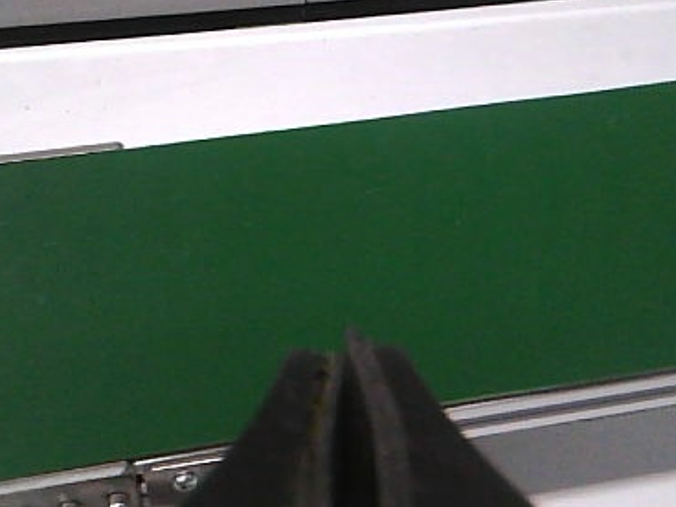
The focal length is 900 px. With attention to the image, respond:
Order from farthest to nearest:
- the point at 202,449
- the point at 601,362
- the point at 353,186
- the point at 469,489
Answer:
the point at 353,186, the point at 601,362, the point at 202,449, the point at 469,489

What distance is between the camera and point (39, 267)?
0.34 meters

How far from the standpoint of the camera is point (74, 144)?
49.4cm

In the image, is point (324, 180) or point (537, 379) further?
point (324, 180)

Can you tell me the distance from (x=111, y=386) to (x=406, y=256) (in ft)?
0.39

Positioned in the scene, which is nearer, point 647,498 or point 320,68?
point 647,498

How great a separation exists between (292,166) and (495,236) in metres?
0.09

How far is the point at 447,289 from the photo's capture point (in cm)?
33.5

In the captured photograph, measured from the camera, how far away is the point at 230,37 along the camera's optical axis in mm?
561

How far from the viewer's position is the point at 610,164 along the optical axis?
0.38m

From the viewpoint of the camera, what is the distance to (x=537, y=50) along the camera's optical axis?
54.9 centimetres

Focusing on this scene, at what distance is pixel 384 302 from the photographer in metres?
0.33

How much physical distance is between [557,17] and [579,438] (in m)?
0.31

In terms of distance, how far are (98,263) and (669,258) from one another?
21.8cm

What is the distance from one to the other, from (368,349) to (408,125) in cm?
29.4

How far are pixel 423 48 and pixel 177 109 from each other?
15.6 cm

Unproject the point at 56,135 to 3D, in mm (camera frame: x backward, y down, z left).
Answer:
(-498, -66, 157)

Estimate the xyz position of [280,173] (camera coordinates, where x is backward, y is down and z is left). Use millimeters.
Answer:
(-378, -34, 24)

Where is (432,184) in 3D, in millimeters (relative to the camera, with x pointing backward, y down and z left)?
(-373, -29, -39)

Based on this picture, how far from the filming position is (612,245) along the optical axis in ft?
1.15

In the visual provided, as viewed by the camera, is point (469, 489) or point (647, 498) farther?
point (647, 498)

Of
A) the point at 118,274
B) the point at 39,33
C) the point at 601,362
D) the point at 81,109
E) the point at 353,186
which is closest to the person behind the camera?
the point at 601,362

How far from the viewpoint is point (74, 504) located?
28.7 centimetres
